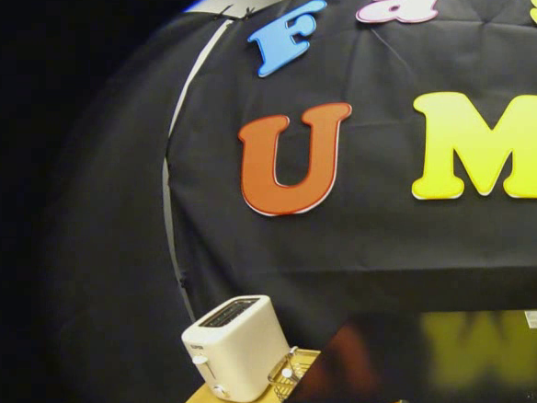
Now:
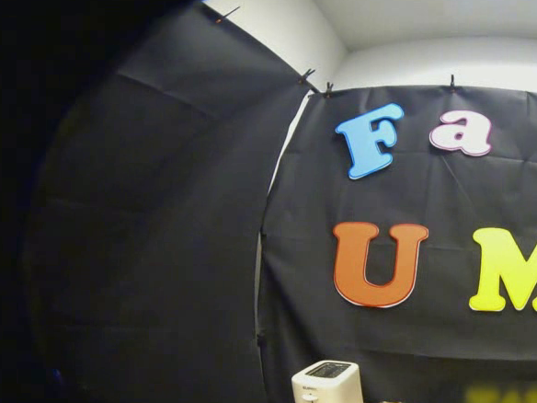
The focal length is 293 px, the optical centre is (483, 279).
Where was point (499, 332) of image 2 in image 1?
[459, 230]
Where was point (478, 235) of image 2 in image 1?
[420, 102]
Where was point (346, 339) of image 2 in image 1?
[262, 264]
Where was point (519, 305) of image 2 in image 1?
[484, 188]
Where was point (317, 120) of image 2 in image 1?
[232, 41]
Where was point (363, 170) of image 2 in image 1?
[274, 65]
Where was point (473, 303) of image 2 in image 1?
[417, 189]
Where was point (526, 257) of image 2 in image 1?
[491, 124]
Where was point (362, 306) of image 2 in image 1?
[276, 216]
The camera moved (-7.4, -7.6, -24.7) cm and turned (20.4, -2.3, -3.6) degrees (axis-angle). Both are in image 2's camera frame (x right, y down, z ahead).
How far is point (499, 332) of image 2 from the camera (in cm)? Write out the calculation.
Match in image 1: (459, 230)
Lens distortion: too large to triangulate
Depth ≈ 81.8 cm
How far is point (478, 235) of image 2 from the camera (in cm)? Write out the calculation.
Match in image 1: (420, 102)
Lens distortion: too large to triangulate
Depth ≈ 85.9 cm
